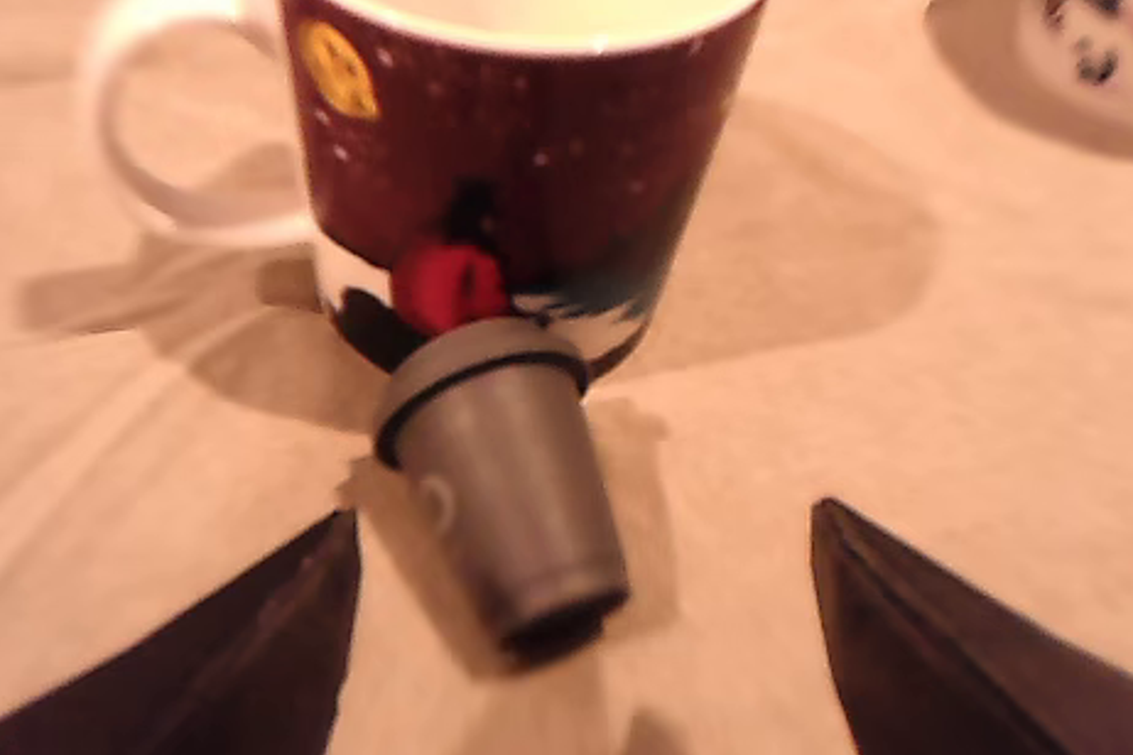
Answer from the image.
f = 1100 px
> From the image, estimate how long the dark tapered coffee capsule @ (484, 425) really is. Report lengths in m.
0.048 metres
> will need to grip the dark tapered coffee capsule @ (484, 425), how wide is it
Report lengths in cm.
2.6 centimetres
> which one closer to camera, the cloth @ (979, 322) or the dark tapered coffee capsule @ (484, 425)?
the dark tapered coffee capsule
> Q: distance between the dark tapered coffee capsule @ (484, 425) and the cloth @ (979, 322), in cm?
11.8 centimetres
